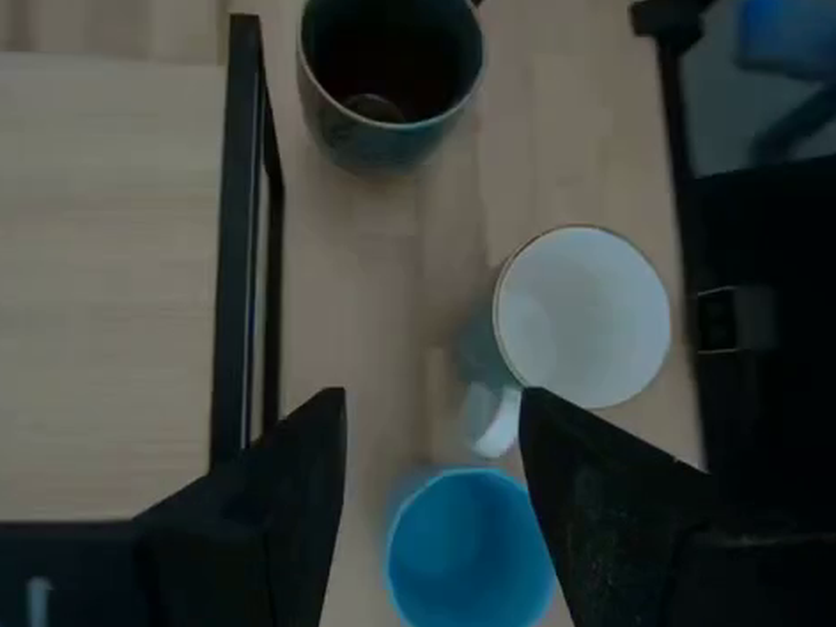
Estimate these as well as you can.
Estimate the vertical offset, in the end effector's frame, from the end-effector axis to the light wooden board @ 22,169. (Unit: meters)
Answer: 0.035 m up.
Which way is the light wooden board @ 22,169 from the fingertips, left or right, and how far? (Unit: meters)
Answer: 0.153 m to the left.
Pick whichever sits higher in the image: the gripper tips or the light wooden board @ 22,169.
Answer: The light wooden board @ 22,169.
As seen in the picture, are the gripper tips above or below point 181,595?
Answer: Above.
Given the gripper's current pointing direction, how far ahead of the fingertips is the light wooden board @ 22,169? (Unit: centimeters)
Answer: 13.0 cm.
